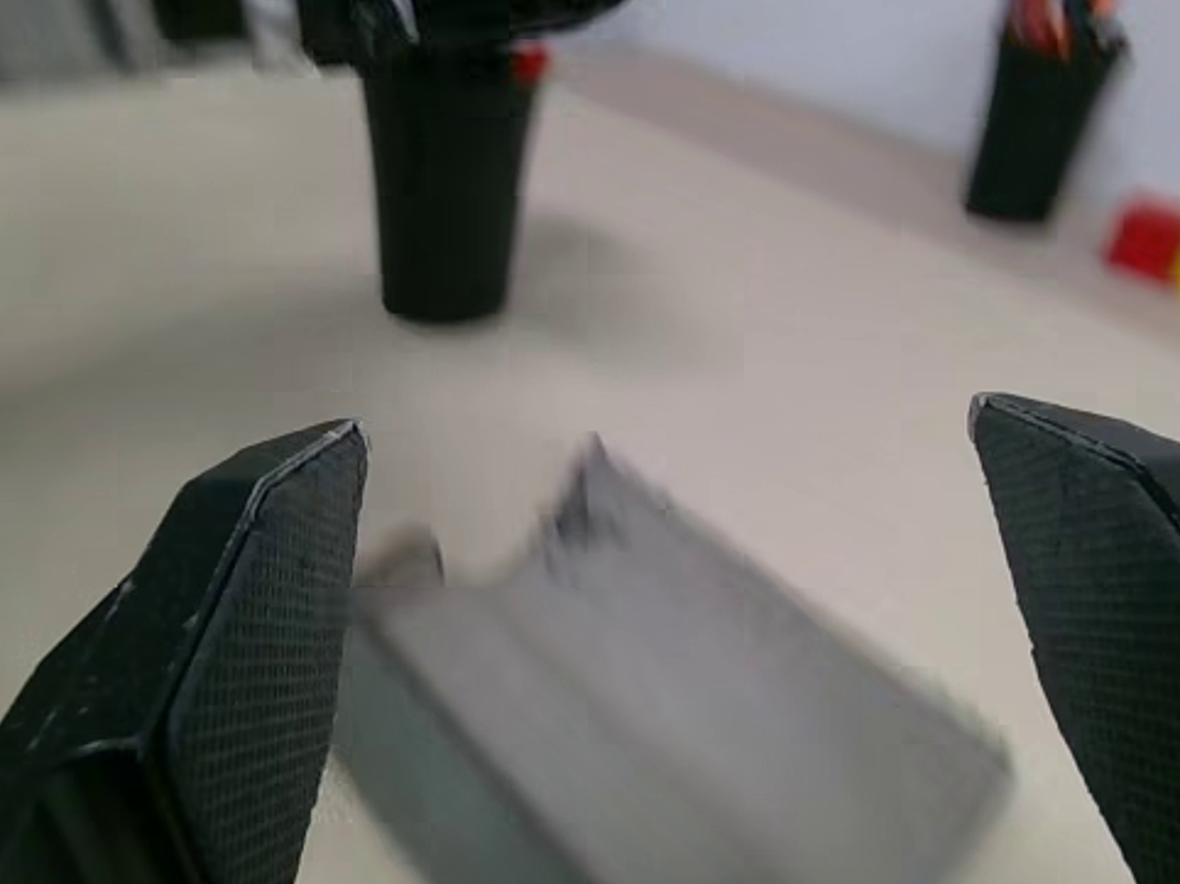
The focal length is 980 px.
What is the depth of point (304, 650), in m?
0.08
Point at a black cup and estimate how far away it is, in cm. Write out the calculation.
Location: (1004, 182)
Edges: (1023, 221), (1060, 56)
Apparent size = sqrt((1060 - 1023)^2 + (221 - 56)^2) = 169 px
True size: about 10.3 cm
Depth = focal length * true size / apparent size = 980 * 10.3 / 169 = 59.7 cm
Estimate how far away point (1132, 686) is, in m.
0.07
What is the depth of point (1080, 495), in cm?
8.0
